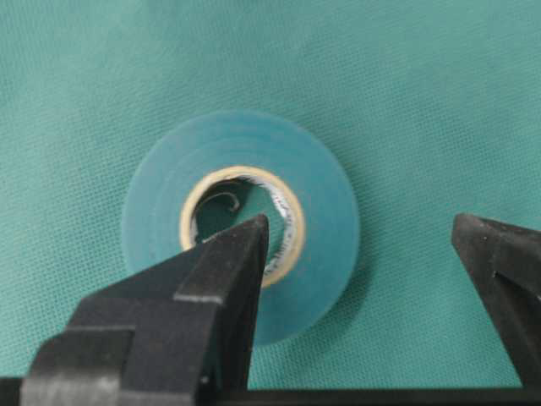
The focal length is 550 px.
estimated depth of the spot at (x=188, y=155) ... 16.5 cm
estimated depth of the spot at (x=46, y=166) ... 17.7 cm
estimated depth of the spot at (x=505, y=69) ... 19.8 cm
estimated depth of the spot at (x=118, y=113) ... 18.1 cm
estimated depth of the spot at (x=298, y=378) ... 18.4 cm
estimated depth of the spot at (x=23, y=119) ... 17.7 cm
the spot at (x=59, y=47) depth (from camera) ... 18.0 cm
